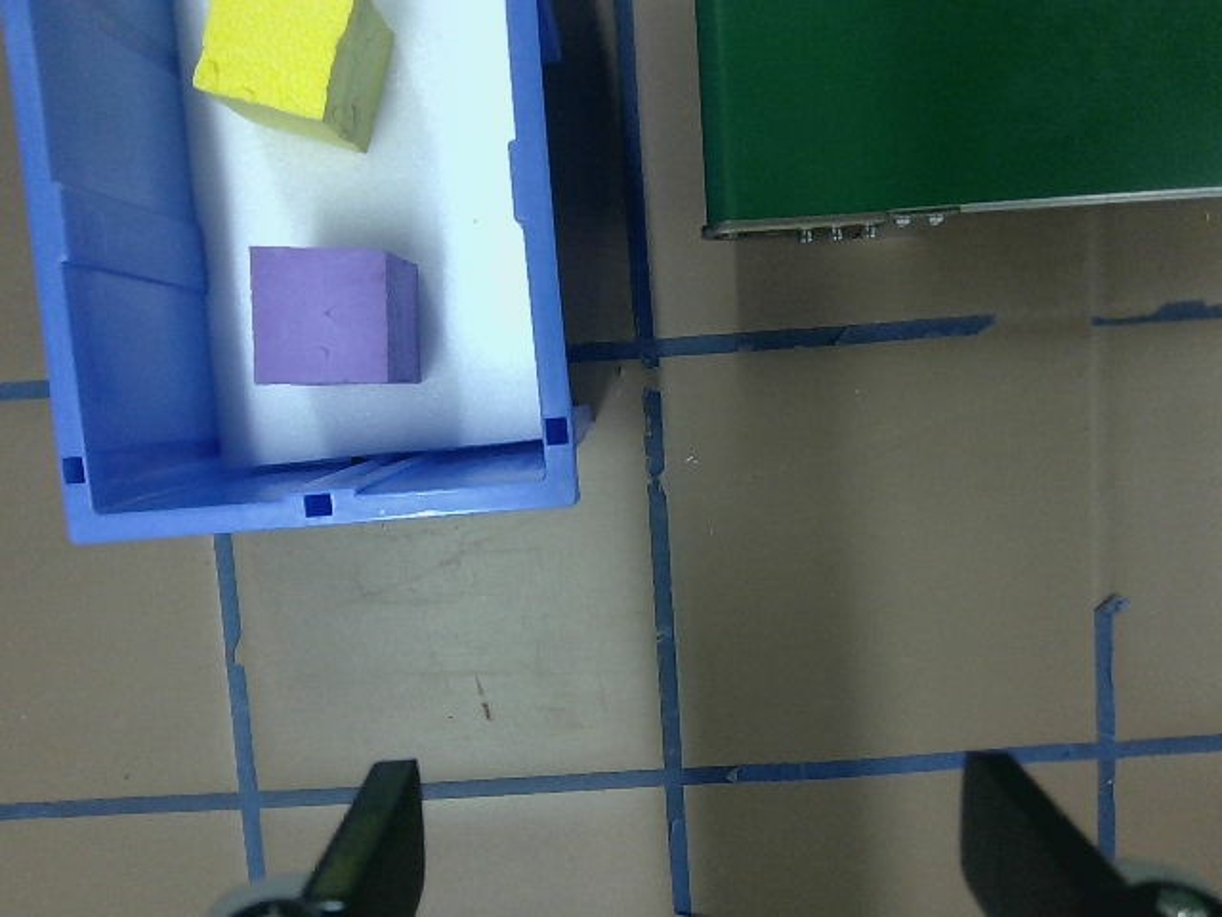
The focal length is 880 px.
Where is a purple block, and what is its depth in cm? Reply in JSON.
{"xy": [337, 316], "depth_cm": 38.0}
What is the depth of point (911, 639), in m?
0.480
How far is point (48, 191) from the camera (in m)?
0.337
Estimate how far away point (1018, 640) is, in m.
0.478
